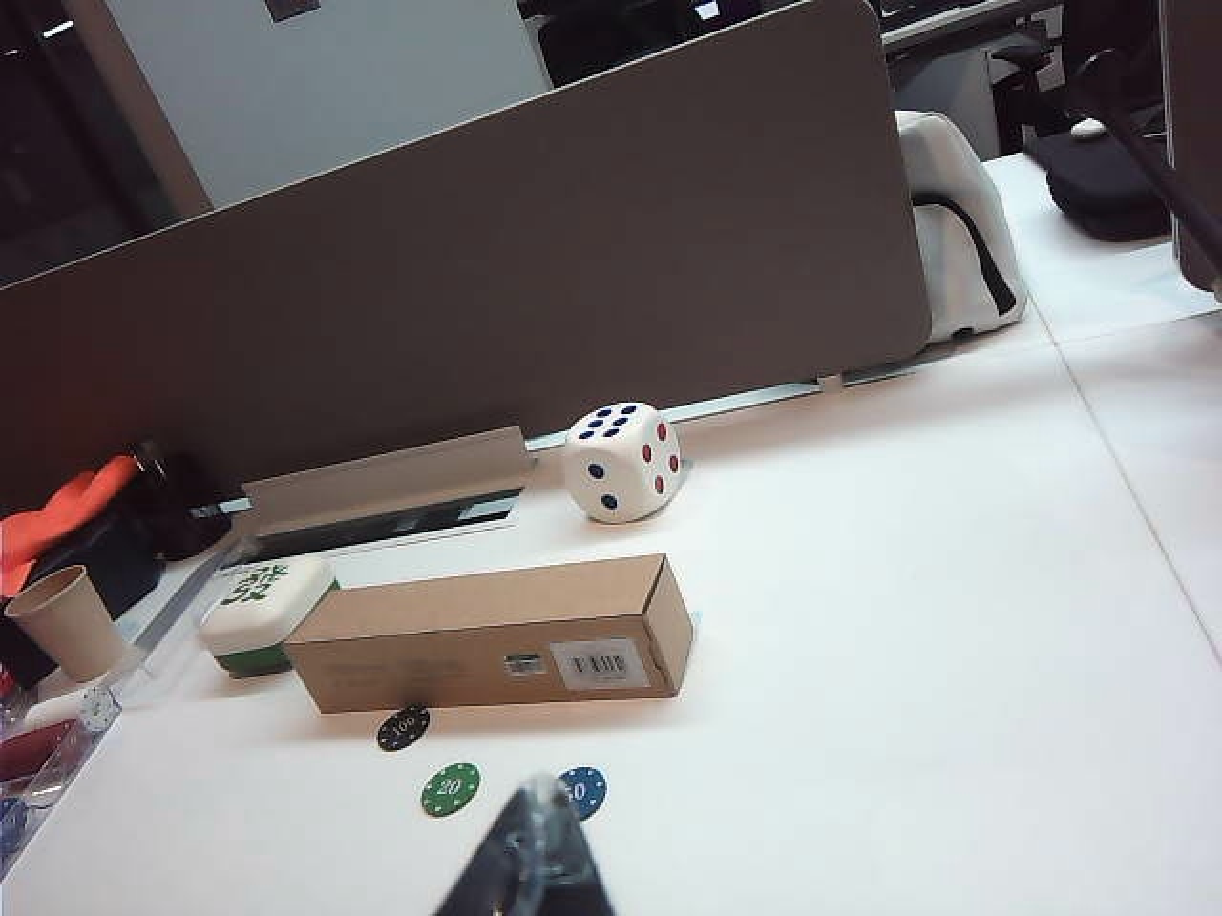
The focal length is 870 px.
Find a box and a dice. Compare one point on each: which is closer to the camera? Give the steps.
Box: at (579, 630), depth ≈ 54.8 cm
Dice: at (621, 449), depth ≈ 72.5 cm
Depths: 54.8 < 72.5
Answer: box
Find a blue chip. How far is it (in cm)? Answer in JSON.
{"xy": [583, 781], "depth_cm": 51.4}
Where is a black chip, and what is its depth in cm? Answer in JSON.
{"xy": [405, 726], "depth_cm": 61.5}
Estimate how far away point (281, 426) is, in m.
1.002
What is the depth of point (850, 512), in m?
0.667
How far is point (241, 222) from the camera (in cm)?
86.8
